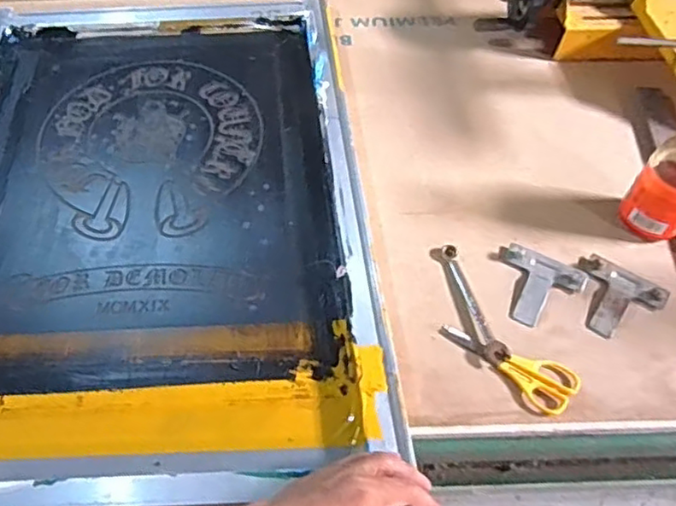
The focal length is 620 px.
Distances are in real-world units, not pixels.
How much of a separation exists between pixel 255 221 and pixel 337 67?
27.5cm

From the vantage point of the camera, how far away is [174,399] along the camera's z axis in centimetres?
61.0

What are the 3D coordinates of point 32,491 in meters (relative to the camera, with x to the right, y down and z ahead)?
(-0.267, 0.207, 0.528)

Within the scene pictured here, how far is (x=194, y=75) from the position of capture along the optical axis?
874mm

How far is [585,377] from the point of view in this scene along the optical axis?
66.0 centimetres

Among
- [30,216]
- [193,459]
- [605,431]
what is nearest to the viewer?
[193,459]

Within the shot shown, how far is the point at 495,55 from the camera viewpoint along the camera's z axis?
93.6cm

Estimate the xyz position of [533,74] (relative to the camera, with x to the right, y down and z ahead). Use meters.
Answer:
(0.276, -0.261, 0.920)

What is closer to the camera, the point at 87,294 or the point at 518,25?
the point at 87,294

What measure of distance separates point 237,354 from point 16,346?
0.23 meters

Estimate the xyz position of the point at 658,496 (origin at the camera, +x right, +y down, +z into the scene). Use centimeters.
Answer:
(28.5, 21.7, 63.5)

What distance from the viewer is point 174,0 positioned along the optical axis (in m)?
0.95

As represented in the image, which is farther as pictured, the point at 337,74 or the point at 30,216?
the point at 337,74

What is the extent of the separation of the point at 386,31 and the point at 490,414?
604mm

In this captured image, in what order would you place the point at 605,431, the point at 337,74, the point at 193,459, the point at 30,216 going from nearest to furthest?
the point at 193,459, the point at 605,431, the point at 30,216, the point at 337,74

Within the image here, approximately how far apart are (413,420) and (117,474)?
10.90 inches

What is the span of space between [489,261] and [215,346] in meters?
0.32

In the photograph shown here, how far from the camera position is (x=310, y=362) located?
2.102 ft

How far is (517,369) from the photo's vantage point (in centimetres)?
65.5

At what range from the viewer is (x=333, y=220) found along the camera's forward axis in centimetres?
71.3

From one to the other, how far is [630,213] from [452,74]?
0.31 m

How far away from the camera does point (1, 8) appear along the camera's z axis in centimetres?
90.3

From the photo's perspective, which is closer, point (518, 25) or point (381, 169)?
point (381, 169)
